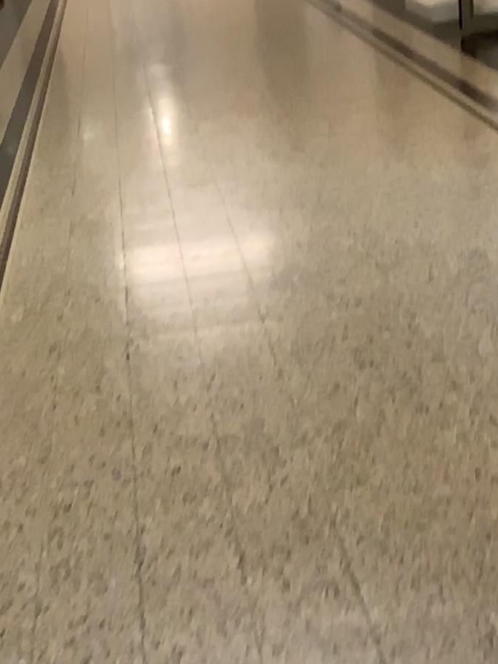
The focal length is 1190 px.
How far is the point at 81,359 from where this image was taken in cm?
335

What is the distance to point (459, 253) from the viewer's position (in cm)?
381

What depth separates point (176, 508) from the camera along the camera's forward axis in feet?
8.47

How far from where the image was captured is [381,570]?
7.62ft

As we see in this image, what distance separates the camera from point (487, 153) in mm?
4748

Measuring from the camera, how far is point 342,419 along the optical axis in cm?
288

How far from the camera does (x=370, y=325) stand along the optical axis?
3369 mm

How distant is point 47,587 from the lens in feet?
7.73

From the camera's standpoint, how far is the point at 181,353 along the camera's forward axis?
3324 millimetres
